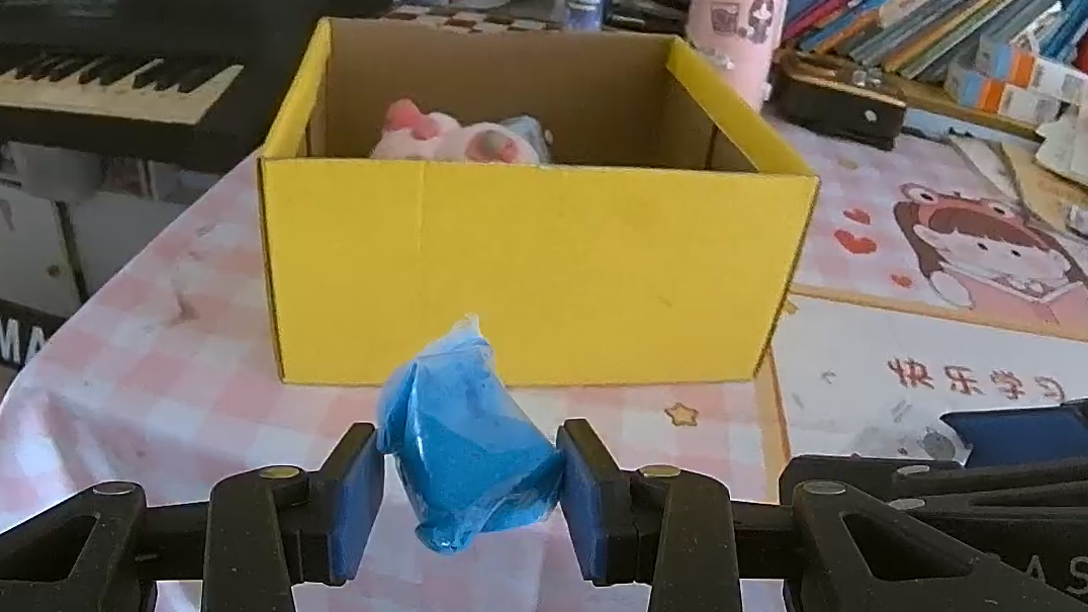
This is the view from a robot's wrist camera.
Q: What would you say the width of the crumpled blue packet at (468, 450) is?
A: Around 2.6cm, I'd say.
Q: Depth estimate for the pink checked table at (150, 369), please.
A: Maybe 33.9cm.
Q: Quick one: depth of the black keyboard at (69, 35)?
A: About 69.9cm.
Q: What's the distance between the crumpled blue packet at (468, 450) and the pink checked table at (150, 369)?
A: approx 26.0cm
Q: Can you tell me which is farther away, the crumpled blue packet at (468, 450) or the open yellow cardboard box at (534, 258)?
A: The open yellow cardboard box, it's more distant.
